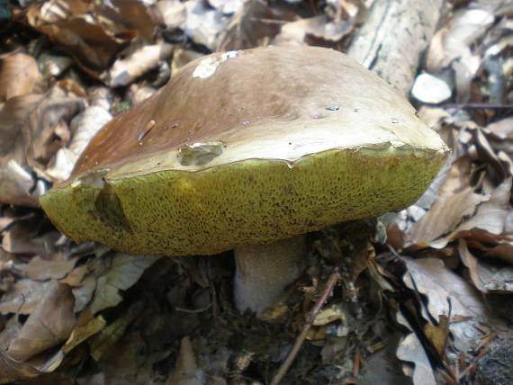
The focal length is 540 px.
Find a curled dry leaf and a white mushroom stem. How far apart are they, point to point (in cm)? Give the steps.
Curled dry leaf: pixel (45, 323), depth ≈ 20.4 cm
White mushroom stem: pixel (265, 272), depth ≈ 20.2 cm
Difference across the image ≈ 8.5 cm
Depth difference = 20.4 - 20.2 = 0.2 cm
Total distance = √(difference across the image² + depth difference²) = √(8.5² + 0.2²) = 8.5 cm
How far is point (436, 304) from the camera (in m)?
0.189
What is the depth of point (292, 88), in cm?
16.2
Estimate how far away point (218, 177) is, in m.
0.137
